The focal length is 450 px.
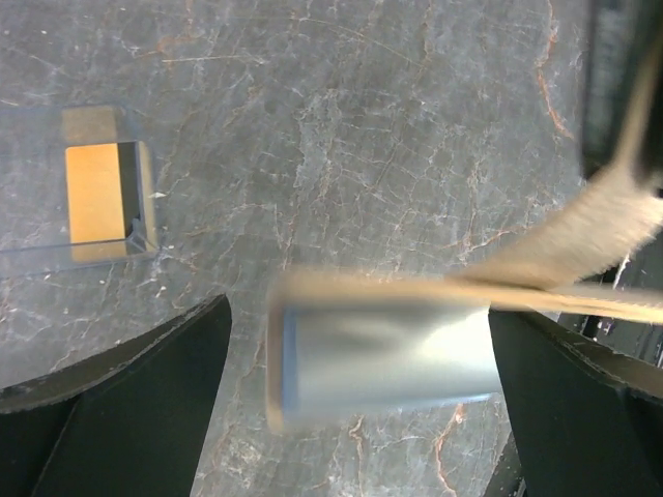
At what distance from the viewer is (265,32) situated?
0.397 m

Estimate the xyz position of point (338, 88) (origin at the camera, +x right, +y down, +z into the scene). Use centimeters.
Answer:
(0.6, -14.0, 39.2)

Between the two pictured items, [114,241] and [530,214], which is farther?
[530,214]

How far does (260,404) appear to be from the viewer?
0.330m

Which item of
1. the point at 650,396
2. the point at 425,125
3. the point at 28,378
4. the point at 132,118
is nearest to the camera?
the point at 650,396

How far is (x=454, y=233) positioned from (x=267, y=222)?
0.507ft

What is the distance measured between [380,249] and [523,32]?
0.878ft

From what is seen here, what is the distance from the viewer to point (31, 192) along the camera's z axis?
347mm

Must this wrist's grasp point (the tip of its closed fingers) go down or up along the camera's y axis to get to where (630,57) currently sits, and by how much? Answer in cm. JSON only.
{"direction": "up", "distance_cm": 4.3}

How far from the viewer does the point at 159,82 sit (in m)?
0.377

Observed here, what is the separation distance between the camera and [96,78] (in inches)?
14.64

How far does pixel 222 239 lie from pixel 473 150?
0.229m

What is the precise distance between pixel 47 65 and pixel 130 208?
14.2 cm

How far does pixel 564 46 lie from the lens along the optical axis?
429mm

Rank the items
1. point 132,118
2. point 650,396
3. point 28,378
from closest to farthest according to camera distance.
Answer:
point 650,396, point 28,378, point 132,118

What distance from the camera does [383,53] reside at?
15.94 inches

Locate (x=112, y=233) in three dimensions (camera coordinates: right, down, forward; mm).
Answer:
(-156, -11, 333)

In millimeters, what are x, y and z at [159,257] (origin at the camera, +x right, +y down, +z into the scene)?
(-128, 7, 346)

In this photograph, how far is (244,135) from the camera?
0.374 m

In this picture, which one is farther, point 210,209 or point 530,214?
point 530,214

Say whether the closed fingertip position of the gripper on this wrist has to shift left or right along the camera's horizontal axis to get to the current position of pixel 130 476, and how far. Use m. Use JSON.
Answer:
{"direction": "left", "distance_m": 0.048}

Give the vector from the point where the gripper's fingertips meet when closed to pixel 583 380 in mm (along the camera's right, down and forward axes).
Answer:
(39, 7, -66)

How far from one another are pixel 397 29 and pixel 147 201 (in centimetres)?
26.8

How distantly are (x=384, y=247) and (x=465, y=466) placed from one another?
180 millimetres

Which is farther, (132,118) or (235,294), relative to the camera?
(132,118)

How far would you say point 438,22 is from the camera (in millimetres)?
419

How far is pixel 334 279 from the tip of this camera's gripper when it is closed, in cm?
20.6
